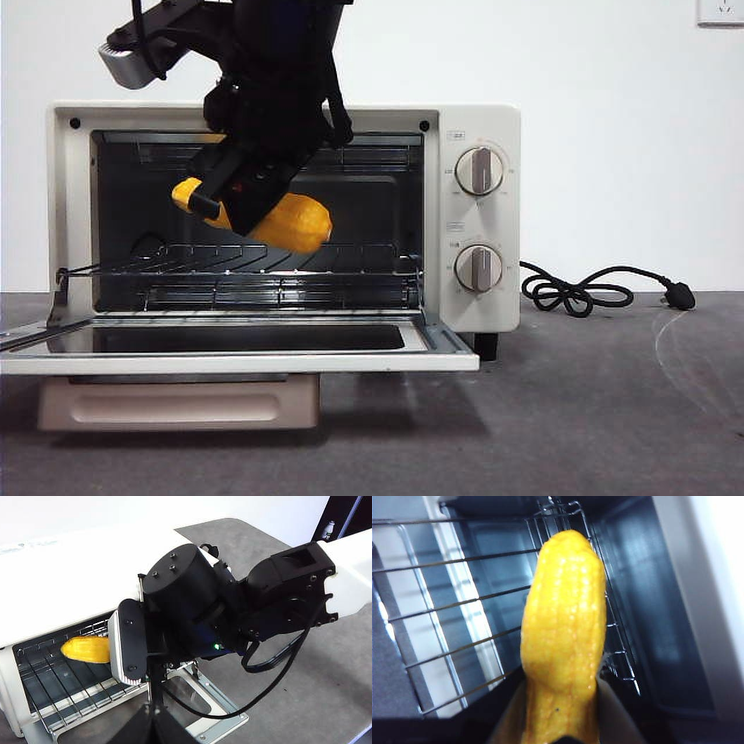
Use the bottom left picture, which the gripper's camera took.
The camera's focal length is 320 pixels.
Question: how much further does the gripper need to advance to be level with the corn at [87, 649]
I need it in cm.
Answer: Roughly 22.0 centimeters.

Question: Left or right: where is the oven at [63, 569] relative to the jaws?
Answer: Left.

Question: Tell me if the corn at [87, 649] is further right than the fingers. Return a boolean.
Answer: False

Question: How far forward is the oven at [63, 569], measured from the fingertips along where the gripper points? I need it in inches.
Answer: Roughly 13.2 inches.

